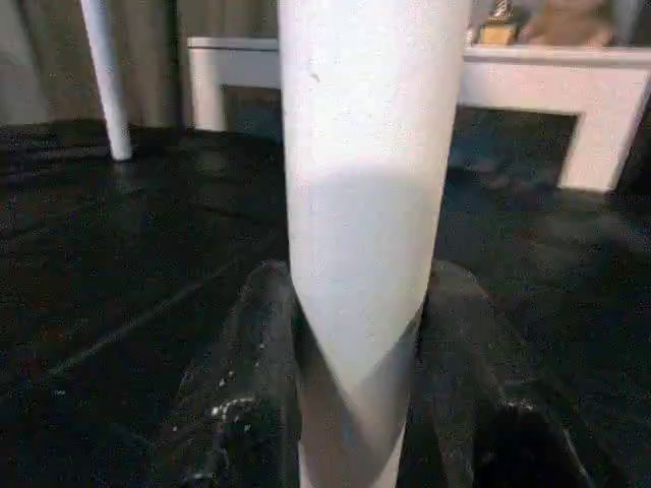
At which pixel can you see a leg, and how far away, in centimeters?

(370,204), 7.9 cm

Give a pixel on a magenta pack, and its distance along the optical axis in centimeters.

no magenta pack in view

